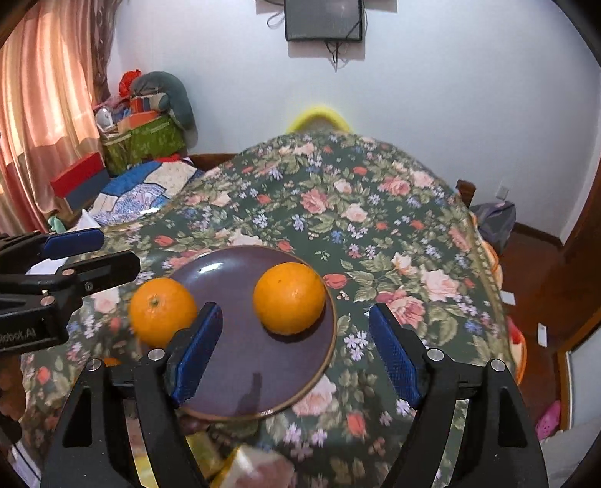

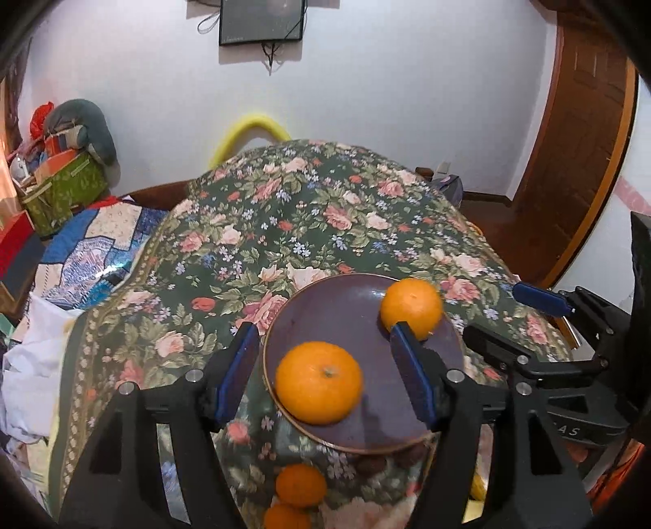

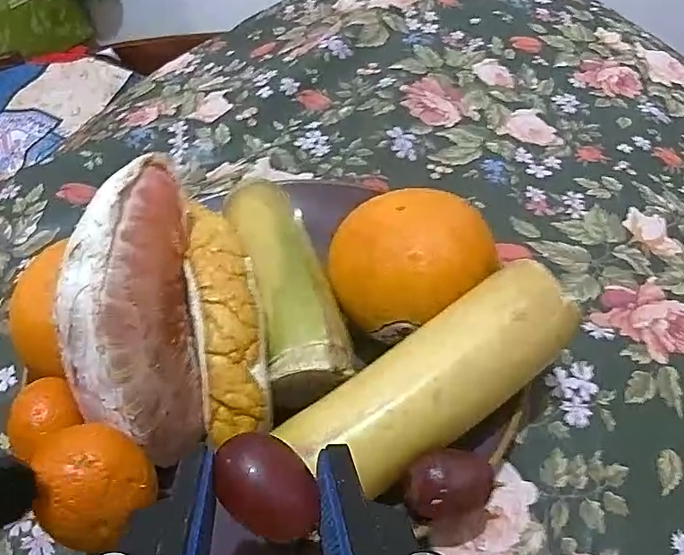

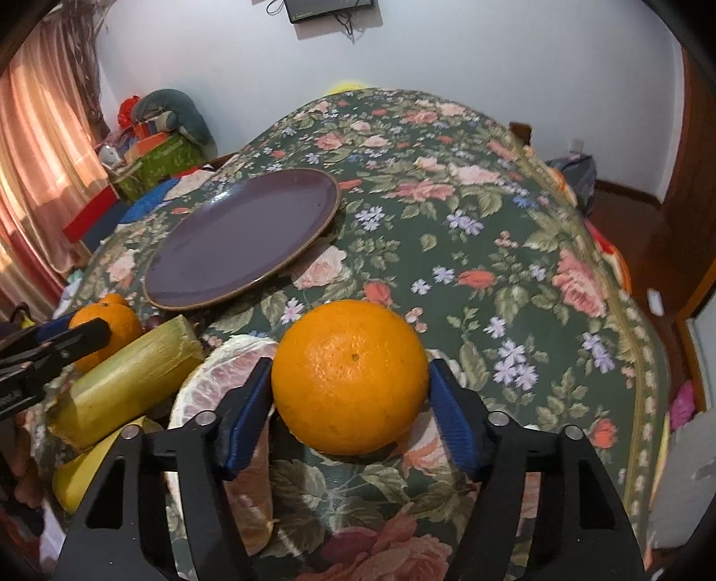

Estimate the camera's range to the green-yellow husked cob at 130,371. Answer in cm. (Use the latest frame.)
roughly 10.3 cm

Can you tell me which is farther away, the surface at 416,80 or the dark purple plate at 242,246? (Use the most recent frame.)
the surface at 416,80

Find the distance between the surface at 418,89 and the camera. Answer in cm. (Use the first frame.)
roughly 94.8 cm

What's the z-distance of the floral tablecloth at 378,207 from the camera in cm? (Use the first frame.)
roughly 38.0 cm

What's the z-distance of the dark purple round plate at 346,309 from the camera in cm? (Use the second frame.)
roughly 26.7 cm

